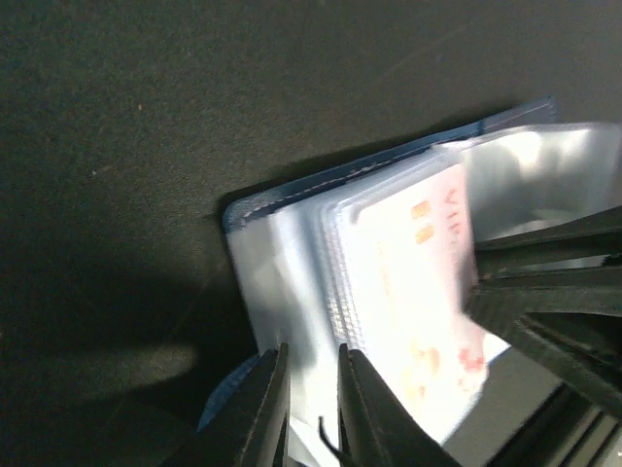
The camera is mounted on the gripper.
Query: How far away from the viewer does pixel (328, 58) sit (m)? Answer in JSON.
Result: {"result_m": 0.11}
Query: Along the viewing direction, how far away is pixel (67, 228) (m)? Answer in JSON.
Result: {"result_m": 0.08}
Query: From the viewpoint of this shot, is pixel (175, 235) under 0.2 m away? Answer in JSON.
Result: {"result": true}
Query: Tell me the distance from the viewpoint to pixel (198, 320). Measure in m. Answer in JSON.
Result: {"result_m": 0.09}
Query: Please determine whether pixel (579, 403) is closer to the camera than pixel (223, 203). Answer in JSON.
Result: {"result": false}
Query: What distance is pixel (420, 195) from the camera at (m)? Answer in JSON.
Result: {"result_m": 0.11}
